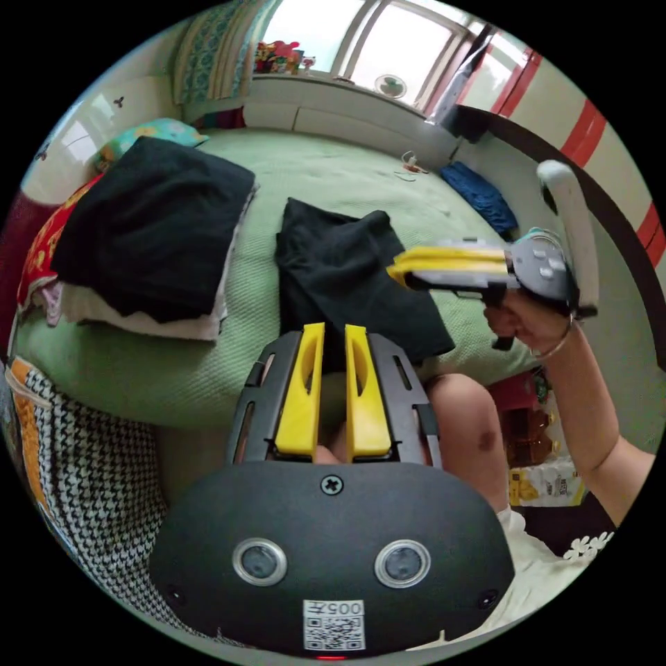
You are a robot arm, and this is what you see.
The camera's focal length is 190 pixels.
The photo places pixel [200, 221] at a depth of nine inches.
From the lens, pixel [295, 323] is about eleven inches away.
From the viewpoint of this photo, pixel [296, 325] is eleven inches away.
From where the picture was taken, pixel [498, 363] is about sixteen inches away.
The distance from the camera to pixel [415, 345] is twelve inches.
Measured from the camera, pixel [463, 199] is forty-one inches away.
The 3D distance between pixel [463, 199] and pixel [415, 345] comes to sixty inches.
